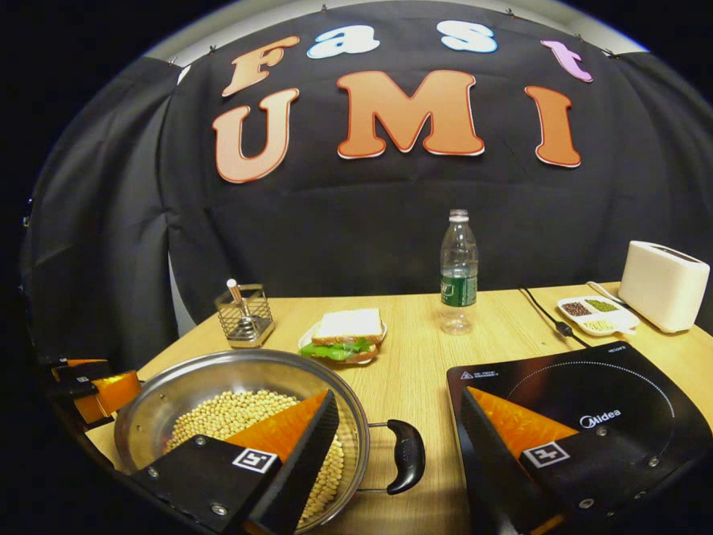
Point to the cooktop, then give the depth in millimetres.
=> column 585, row 404, 128 mm
